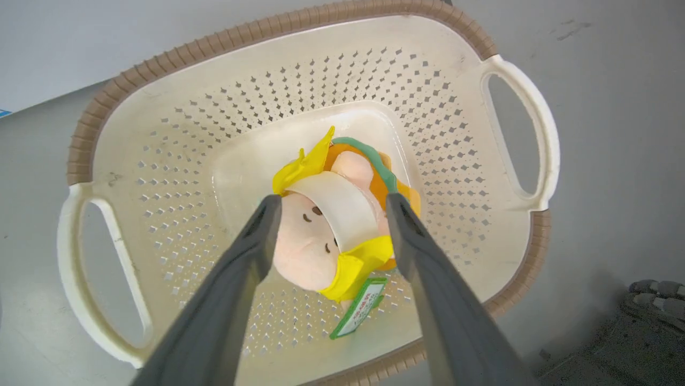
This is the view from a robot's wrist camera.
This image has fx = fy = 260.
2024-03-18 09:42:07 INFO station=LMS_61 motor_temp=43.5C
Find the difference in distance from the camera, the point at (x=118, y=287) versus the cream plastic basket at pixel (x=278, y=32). Approximately 12.0 centimetres.
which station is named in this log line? The station is LMS_61.
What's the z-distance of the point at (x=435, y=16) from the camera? Approximately 18.1 centimetres.
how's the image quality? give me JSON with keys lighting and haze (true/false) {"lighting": "bright enough to see clearly", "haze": true}
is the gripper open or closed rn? open
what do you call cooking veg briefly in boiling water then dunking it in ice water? blanching
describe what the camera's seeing A two-fingered gripper is over a perforated basket with handles, which holds a pale pink plush with yellow parts and a green and white tag.
